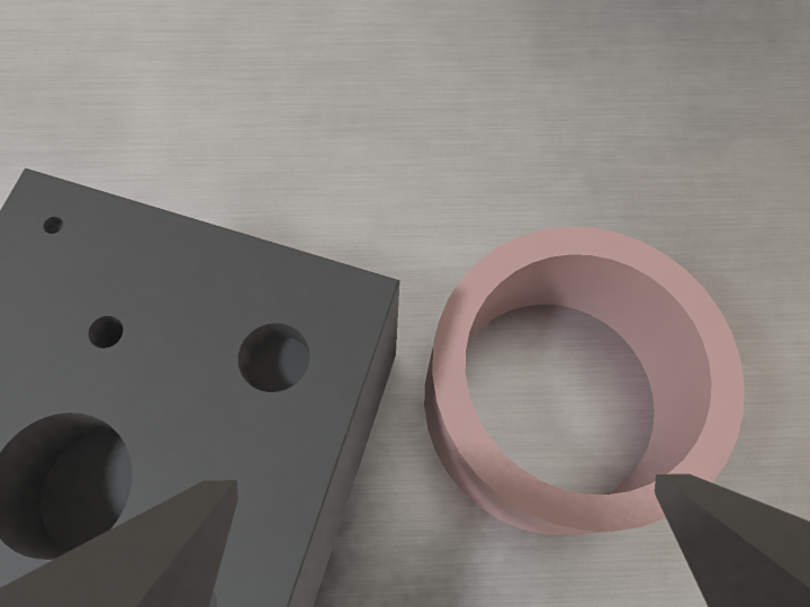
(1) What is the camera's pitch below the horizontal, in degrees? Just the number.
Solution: 70
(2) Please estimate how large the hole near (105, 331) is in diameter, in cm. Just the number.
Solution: 0.9
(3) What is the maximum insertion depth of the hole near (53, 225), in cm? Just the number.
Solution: 0.4
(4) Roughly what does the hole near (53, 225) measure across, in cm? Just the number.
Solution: 0.5
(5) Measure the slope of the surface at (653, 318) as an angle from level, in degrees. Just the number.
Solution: 90
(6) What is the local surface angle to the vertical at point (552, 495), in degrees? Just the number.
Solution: 90
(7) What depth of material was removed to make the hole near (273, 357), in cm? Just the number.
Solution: 1.3
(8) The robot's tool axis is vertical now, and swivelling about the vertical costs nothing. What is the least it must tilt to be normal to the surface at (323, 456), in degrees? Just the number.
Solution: 0
